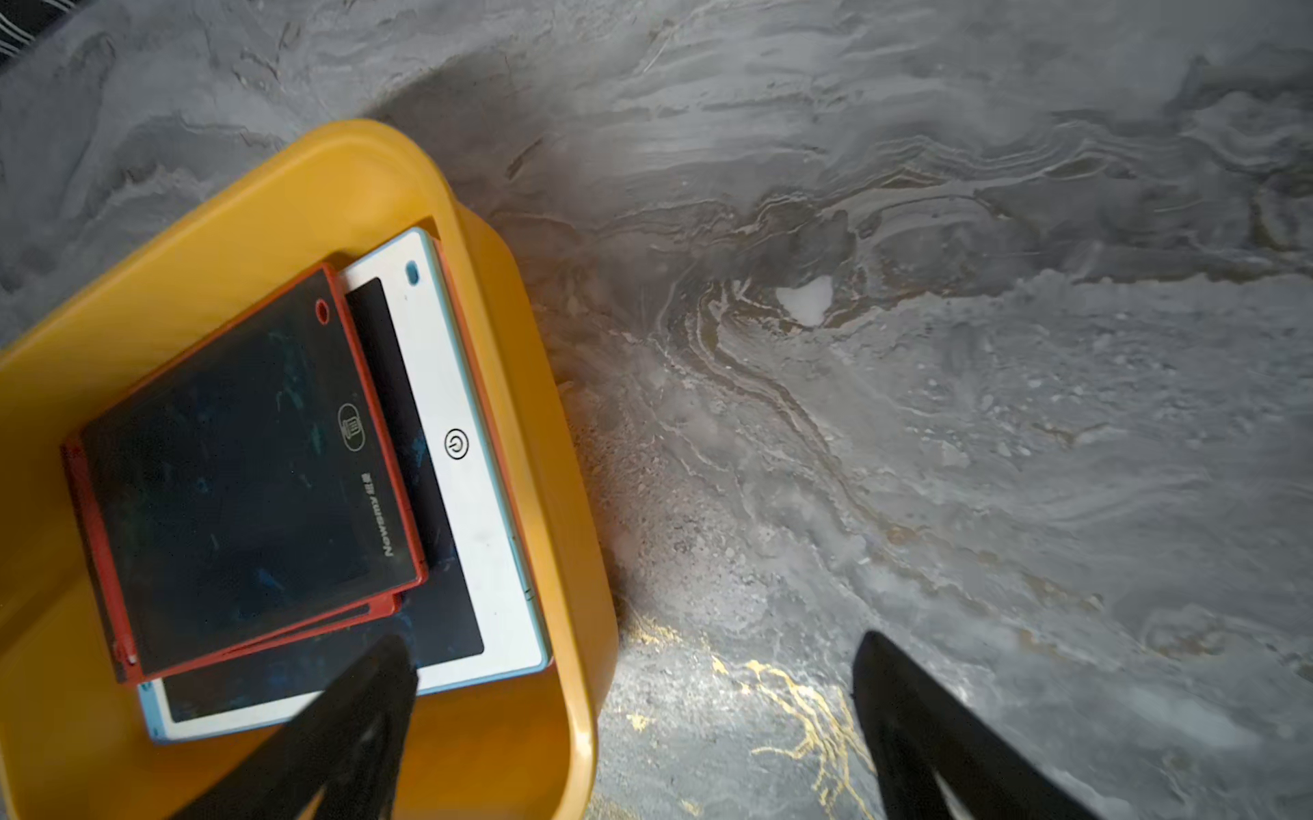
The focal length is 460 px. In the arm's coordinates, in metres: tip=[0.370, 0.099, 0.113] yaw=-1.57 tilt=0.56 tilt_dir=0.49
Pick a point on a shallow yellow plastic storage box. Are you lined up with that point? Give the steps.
Shallow yellow plastic storage box: pixel (503, 741)
Going straight down, the gripper lands at: (711, 536)
Offset right in the image ≈ -0.083 m
Offset up in the image ≈ -0.081 m
Image right, in the arm's axes = (cos(yaw), sin(yaw)) = (cos(-1.57), sin(-1.57)) = (0.001, -1.000)
Image up, in the arm's axes = (-sin(yaw), cos(yaw)) = (1.000, 0.001)
Move = offset right × image right + offset up × image up = -0.083 × (0.001, -1.000) + (-0.081) × (1.000, 0.001) = (-0.081, 0.083) m
Target = tip + move = (0.370, 0.099) + (-0.081, 0.083) = (0.289, 0.182) m
Length of the move = √((-0.081)² + 0.083²) = 0.116 m
Lined up (within 0.02 m)? 0.116 ≥ 0.02, so no
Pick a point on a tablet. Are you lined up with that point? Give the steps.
Tablet: pixel (467, 622)
Going straight down, the gripper lands at: (711, 536)
Offset right in the image ≈ -0.098 m
Offset up in the image ≈ -0.035 m
Image right, in the arm's axes = (cos(yaw), sin(yaw)) = (cos(-1.57), sin(-1.57)) = (0.001, -1.000)
Image up, in the arm's axes = (-sin(yaw), cos(yaw)) = (1.000, 0.001)
Move = offset right × image right + offset up × image up = -0.098 × (0.001, -1.000) + (-0.035) × (1.000, 0.001) = (-0.035, 0.098) m
Target = tip + move = (0.370, 0.099) + (-0.035, 0.098) = (0.335, 0.197) m
Length of the move = √((-0.035)² + 0.098²) = 0.104 m
Lined up (within 0.02 m)? 0.104 ≥ 0.02, so no
